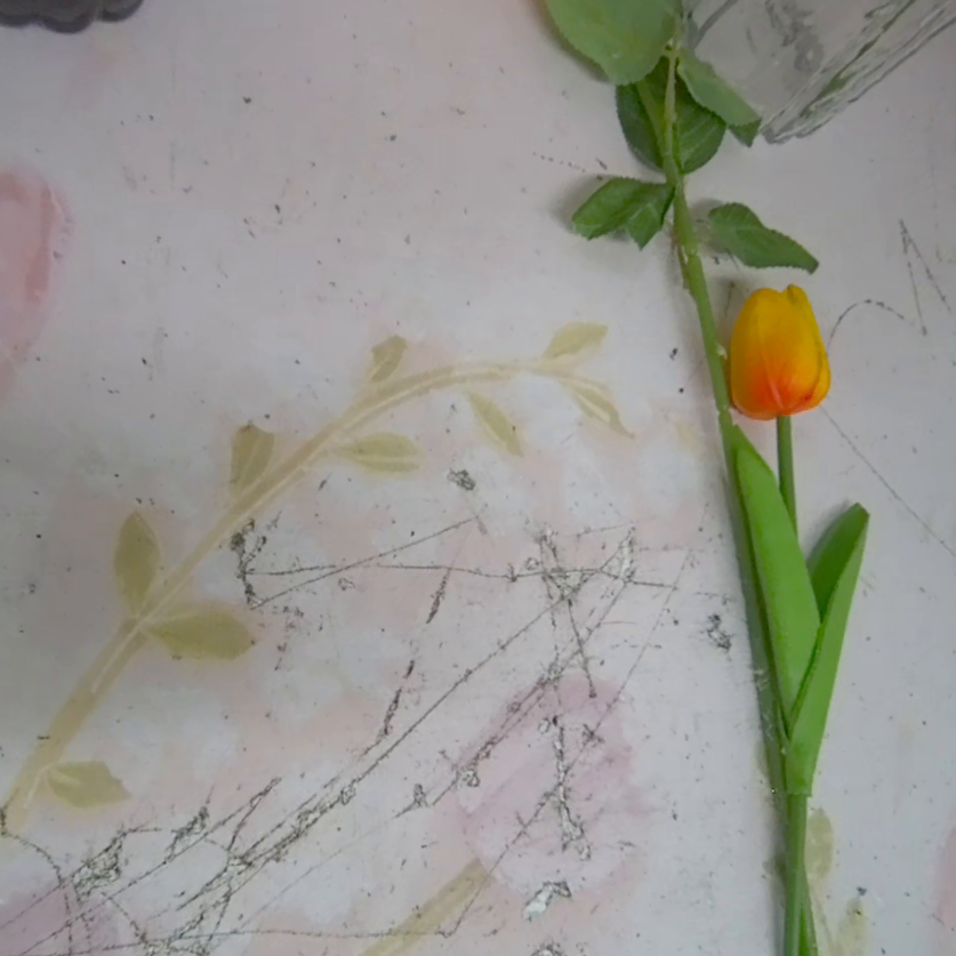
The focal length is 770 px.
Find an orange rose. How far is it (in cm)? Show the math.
Pixel: (779, 358)
Edges: (770, 289), (783, 414)
Span in pixels = √((783 − 770)² + (414 − 289)²) = 126 px
Real span ≈ 4.3 cm
Distance = focal length × real span / span in pixels = 770 × 4.3 / 126 = 26.3 cm
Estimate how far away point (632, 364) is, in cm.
28.6
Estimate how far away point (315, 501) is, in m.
0.240
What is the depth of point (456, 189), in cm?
27.3
